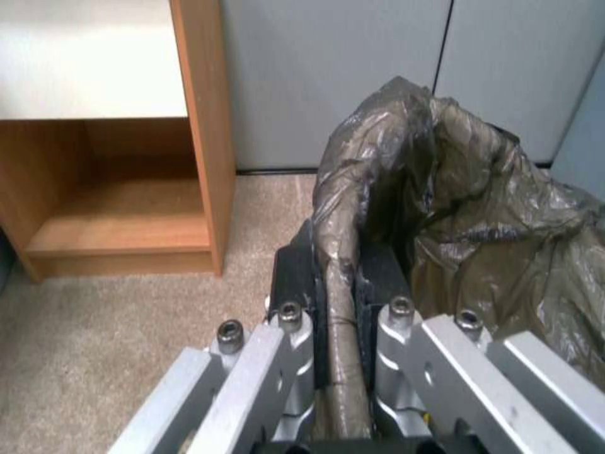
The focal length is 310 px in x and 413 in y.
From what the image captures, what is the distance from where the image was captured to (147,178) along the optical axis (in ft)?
2.585

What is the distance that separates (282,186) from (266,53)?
0.271 metres

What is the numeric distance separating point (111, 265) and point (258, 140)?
43.8 centimetres

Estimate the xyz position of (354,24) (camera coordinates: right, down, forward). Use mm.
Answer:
(126, -364, 731)

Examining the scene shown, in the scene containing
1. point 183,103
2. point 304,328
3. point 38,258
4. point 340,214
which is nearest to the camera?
point 304,328

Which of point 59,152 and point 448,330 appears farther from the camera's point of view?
point 59,152

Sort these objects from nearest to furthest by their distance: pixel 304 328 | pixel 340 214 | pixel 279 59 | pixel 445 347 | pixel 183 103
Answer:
pixel 445 347 < pixel 304 328 < pixel 340 214 < pixel 183 103 < pixel 279 59

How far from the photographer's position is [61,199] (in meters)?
0.706

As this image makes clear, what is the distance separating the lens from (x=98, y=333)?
1.881 feet

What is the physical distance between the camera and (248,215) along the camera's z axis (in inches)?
31.81

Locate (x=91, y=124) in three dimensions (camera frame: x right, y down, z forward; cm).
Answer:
(-53.8, -20.4, 79.5)

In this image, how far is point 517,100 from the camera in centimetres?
84.4

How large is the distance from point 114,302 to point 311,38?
614mm

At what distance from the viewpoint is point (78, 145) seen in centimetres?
77.3

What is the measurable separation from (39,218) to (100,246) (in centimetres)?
14.6

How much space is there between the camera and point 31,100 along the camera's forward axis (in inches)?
17.24

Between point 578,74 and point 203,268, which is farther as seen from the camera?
point 578,74

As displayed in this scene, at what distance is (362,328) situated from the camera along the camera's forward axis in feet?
0.358

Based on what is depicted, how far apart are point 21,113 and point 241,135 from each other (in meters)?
0.490

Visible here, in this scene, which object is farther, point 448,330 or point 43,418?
point 43,418

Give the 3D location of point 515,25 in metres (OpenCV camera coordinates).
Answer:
(0.516, -0.369, 0.739)

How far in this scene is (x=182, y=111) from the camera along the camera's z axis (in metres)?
0.464

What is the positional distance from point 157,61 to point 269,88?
414 millimetres
